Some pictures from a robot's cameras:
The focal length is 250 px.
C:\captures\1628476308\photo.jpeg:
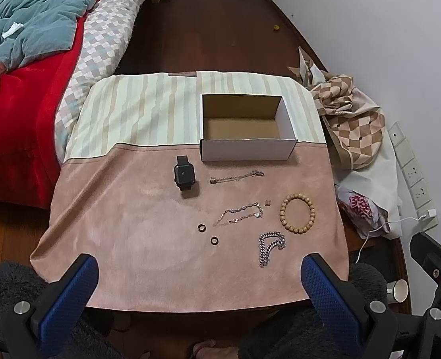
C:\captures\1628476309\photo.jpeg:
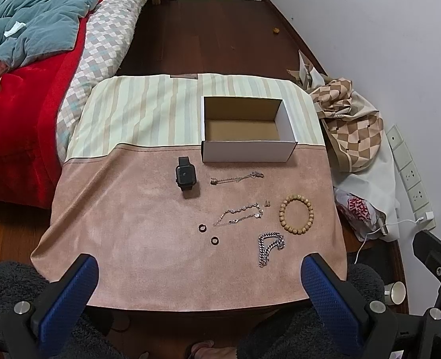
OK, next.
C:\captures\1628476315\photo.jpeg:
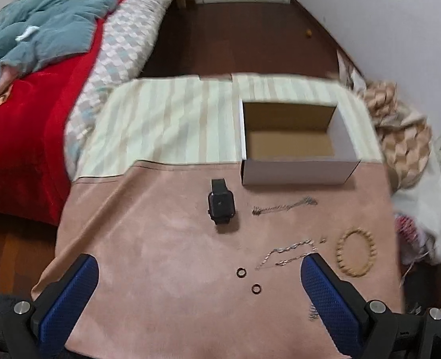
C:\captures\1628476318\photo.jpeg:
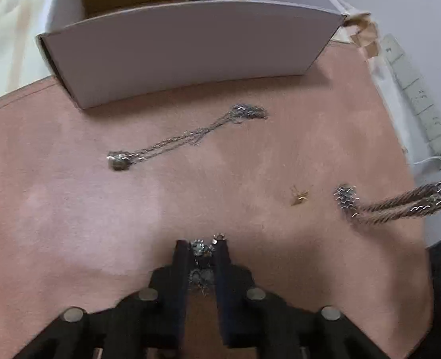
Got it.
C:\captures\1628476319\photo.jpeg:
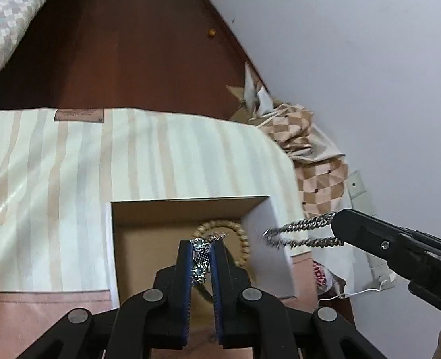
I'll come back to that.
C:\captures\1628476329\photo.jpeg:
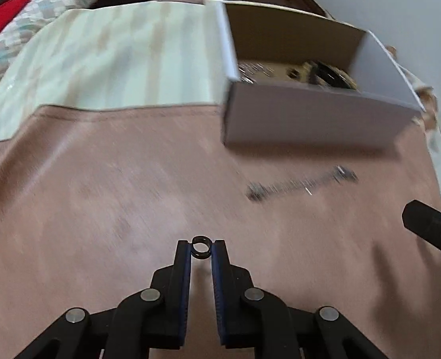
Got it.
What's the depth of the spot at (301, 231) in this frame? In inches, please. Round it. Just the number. 7
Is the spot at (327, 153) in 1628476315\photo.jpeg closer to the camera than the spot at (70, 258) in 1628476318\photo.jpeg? no
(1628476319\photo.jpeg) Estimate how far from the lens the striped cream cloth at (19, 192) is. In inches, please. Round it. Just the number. 8
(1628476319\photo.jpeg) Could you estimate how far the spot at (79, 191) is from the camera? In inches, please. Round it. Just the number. 10
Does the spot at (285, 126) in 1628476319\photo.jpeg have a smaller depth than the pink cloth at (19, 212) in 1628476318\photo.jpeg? no
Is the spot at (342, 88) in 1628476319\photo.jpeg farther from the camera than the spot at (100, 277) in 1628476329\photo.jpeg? yes
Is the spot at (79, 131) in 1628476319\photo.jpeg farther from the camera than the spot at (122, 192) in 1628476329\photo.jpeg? yes
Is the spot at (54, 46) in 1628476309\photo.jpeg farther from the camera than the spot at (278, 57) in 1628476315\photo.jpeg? no
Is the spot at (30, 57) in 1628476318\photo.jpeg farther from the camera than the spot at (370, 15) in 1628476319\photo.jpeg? no
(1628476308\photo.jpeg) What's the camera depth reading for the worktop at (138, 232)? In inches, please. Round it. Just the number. 16
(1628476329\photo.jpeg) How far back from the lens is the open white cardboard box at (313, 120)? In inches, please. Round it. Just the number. 7
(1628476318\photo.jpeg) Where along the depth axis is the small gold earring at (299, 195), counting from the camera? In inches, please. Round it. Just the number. 6
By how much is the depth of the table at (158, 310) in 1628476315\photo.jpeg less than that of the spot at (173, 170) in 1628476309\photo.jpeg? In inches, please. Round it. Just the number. 7
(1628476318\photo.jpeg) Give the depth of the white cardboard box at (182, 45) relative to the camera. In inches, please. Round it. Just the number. 5
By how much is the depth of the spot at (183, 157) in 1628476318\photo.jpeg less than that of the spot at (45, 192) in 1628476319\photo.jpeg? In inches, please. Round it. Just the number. 3
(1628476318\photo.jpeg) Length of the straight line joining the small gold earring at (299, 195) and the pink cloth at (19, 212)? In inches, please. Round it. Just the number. 7
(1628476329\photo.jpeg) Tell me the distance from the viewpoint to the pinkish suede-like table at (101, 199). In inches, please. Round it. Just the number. 7
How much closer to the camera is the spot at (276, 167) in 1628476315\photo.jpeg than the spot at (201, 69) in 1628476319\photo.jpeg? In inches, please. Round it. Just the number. 35
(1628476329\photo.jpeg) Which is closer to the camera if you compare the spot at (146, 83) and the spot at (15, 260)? spot at (15, 260)
